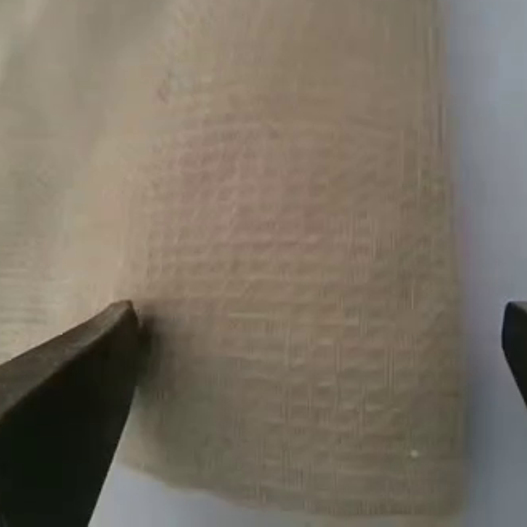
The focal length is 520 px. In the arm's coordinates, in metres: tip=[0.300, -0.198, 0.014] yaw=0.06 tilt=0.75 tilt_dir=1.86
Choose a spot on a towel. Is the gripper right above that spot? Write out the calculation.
Towel: pixel (300, 271)
Spot straight below the gripper: (320, 334)
Offset right in the picture ≈ -0.002 m
Offset up in the picture ≈ 0.011 m
Picture right, in the arm's axes = (cos(yaw), sin(yaw)) = (cos(0.06), sin(0.06)) = (0.998, 0.060)
Picture up, in the arm's axes = (-sin(yaw), cos(yaw)) = (-0.060, 0.998)
Move = offset right × picture right + offset up × picture up = -0.002 × (0.998, 0.060) + 0.011 × (-0.060, 0.998) = (-0.003, 0.011) m
Target = tip + move = (0.300, -0.198) + (-0.003, 0.011) = (0.297, -0.187) m
Distance to move = √((-0.003)² + 0.011²) = 0.011 m
Lined up (within 0.02 m)? 0.011 < 0.02, so yes
